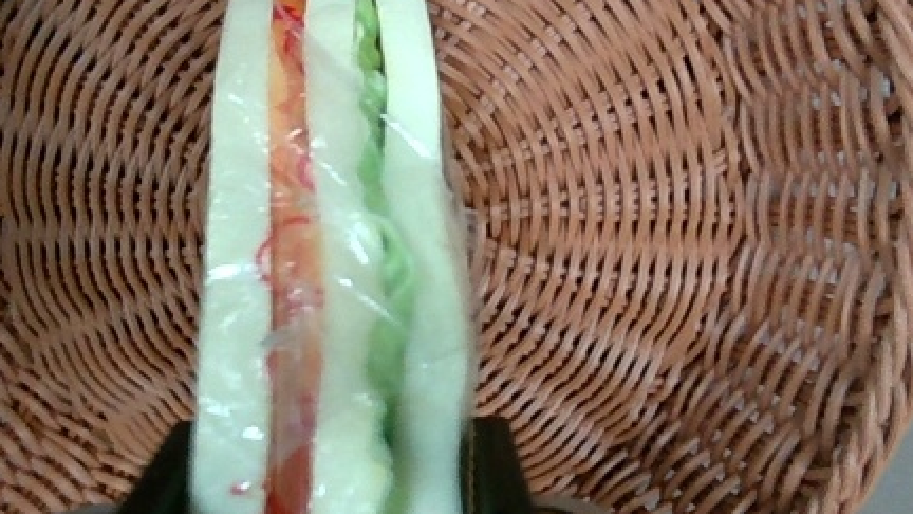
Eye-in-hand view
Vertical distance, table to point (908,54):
5.8cm
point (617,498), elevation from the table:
2.5cm
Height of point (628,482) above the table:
2.4cm
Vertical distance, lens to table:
23.7cm
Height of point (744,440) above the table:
3.9cm
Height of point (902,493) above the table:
0.0cm
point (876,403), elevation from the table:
5.9cm
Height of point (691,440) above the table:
2.7cm
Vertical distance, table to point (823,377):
4.7cm
